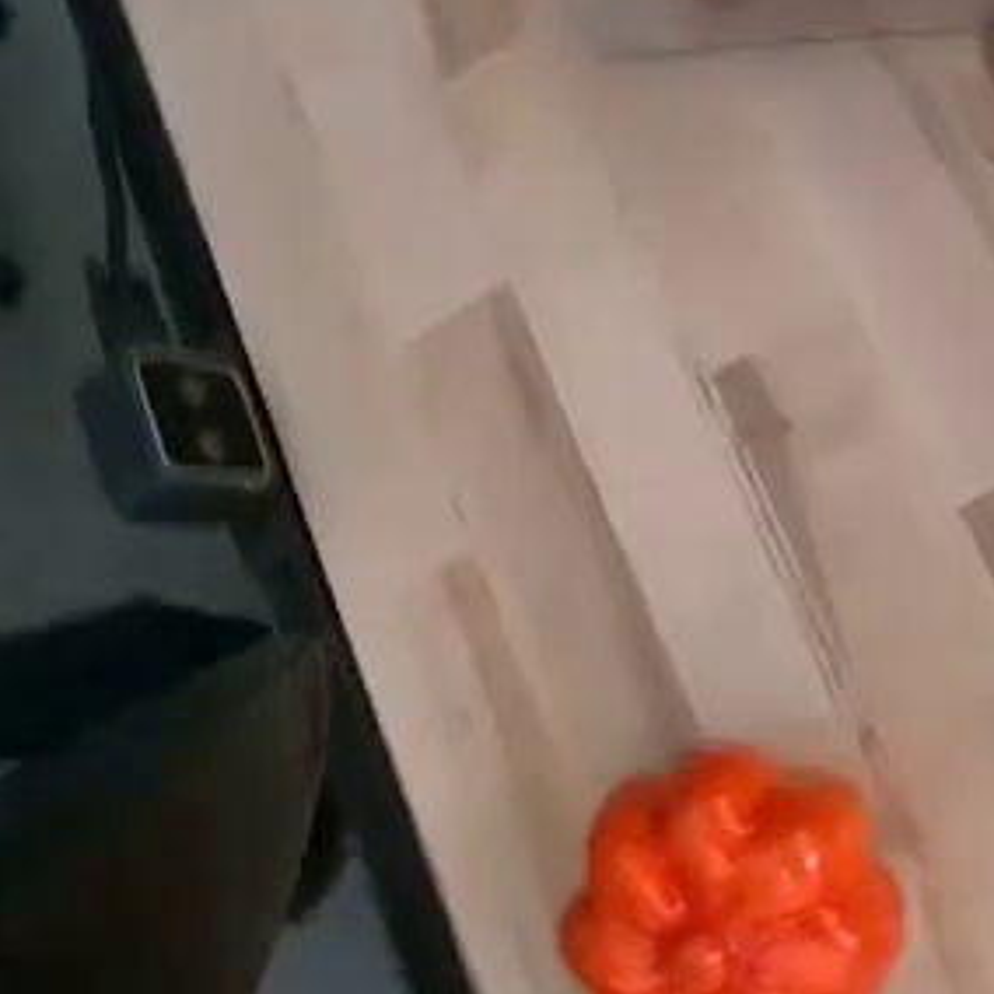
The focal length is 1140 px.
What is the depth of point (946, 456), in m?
0.30
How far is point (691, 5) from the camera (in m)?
0.33
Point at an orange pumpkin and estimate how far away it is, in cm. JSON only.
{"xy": [736, 911], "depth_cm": 25.1}
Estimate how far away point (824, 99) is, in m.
0.32
